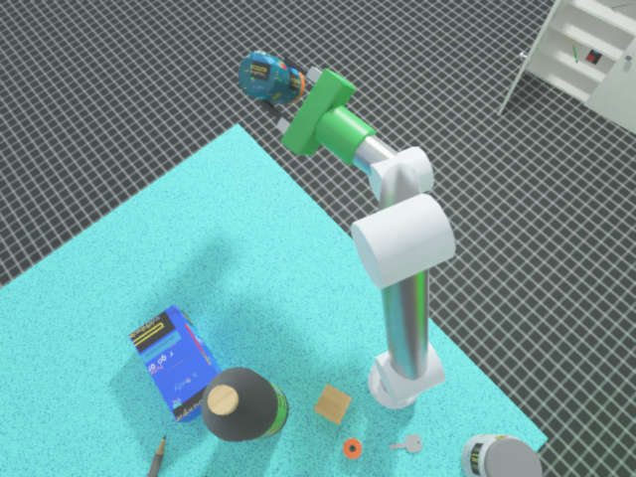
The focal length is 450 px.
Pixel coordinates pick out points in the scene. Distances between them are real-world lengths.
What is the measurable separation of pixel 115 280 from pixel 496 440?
0.720 m

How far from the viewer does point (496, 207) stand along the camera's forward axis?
1933 millimetres

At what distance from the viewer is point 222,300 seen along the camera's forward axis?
85.3 centimetres

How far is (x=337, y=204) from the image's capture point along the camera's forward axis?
1.966 meters

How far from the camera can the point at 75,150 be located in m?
2.126

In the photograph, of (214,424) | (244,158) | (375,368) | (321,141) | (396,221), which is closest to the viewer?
(396,221)

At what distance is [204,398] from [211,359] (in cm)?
21.9

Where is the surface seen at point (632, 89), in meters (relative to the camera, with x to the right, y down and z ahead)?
(1.337, -0.631, 1.911)

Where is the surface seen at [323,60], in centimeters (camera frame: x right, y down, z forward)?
(2.8, -90.8, 228.9)

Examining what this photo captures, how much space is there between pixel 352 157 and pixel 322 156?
1.433 meters

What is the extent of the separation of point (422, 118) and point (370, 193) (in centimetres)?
47.6

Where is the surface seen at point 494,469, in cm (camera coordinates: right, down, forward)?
(24.1, 31.6, 61.4)

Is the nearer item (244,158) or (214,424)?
(214,424)

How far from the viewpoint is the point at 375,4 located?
7.967 feet

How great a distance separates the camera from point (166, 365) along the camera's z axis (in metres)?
0.744

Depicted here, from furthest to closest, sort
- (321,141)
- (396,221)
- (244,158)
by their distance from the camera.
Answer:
(244,158) > (321,141) > (396,221)

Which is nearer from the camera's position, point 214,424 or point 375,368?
point 214,424

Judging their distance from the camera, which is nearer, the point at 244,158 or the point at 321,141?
the point at 321,141

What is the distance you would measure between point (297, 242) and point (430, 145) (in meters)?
1.370

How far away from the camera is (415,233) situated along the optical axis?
1.269 ft

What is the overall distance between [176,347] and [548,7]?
2.590 m

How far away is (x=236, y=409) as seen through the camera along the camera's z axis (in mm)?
504

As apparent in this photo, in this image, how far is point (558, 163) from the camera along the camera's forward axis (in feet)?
6.581
